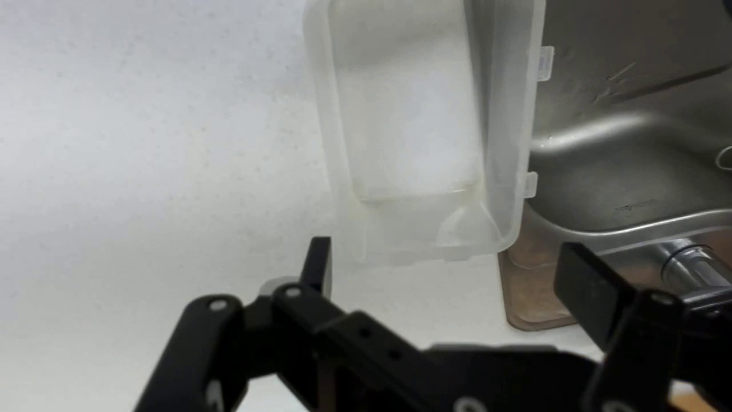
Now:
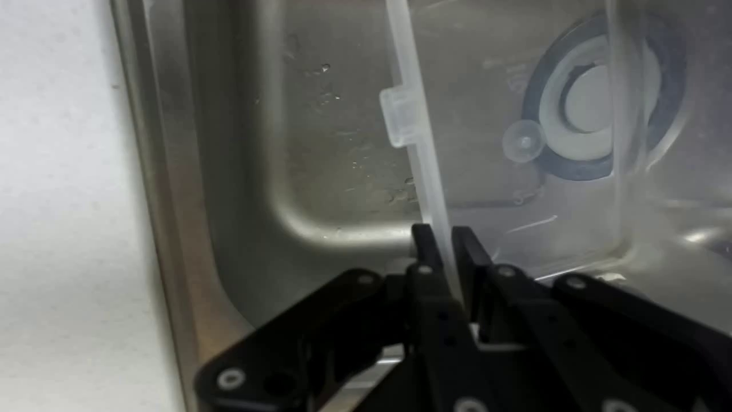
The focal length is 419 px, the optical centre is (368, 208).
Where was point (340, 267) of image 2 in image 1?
[559, 168]
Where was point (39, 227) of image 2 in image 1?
[419, 168]
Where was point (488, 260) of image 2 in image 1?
on the gripper
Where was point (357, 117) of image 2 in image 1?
[559, 33]
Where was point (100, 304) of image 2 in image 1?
[452, 214]
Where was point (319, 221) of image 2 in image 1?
[533, 134]
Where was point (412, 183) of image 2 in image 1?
[613, 78]
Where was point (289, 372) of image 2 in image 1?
on the gripper
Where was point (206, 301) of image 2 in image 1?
hidden
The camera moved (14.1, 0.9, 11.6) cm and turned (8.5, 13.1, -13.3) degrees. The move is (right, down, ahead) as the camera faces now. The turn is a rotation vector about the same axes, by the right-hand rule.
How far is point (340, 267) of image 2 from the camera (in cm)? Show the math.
In image 1: (559, 168)
Lens distortion: small
Corrected for the turn = (559, 168) rotated by (-8.5, -13.1, 13.3) degrees = (450, 262)
Parallax in x = 450 − 340 = 110 px
Pixels from centre = 450 − 368 = 82 px
Depth = (focal length × move right − pixels from centre × move ahead) / parallax = (419 × 14.1 − 82 × 11.6) / 110 = (5907.9 − 951.2) / 110 = 4956.7 / 110 = 45.1 cm
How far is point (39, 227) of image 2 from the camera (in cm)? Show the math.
In image 1: (419, 168)
Lens distortion: small
Corrected for the turn = (419, 168) rotated by (-8.5, -13.1, 13.3) degrees = (324, 232)
Parallax in x = 324 − 39 = 285 px
Pixels from centre = 324 − 368 = -44 px
Depth = (focal length × move right − pixels from centre × move ahead) / parallax = (419 × 14.1 − (-44) × 11.6) / 285 = (5907.9 − (-510.4)) / 285 = 6418.3 / 285 = 22.5 cm
